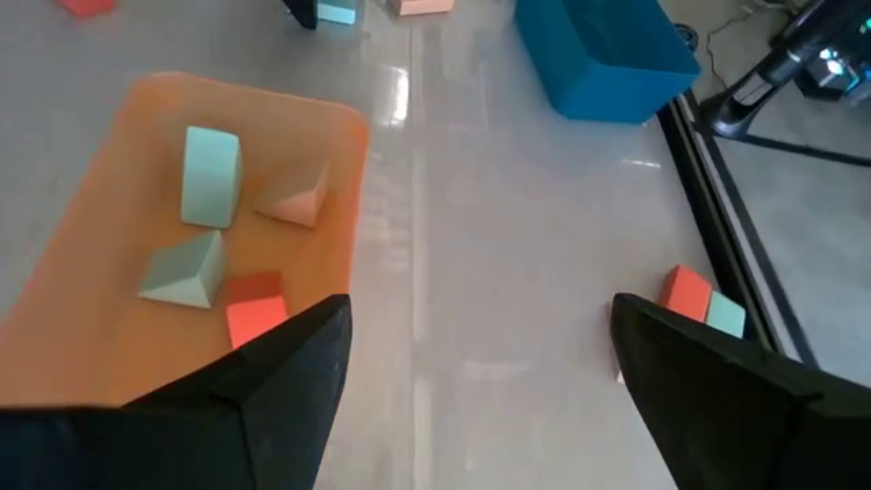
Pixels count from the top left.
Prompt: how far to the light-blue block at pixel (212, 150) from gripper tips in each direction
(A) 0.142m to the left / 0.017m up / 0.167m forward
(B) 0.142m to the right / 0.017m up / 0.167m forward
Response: (A)

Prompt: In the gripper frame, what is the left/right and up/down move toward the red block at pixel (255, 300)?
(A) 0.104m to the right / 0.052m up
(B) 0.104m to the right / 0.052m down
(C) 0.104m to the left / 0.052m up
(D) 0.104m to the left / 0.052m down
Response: (D)

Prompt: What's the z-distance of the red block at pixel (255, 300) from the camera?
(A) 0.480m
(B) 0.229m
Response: (B)

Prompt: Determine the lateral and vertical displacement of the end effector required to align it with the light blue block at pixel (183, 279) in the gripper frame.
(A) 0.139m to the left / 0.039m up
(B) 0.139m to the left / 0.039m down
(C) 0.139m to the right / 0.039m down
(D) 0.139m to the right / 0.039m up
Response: (B)

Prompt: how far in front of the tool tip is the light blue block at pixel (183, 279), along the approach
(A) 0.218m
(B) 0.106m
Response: (B)

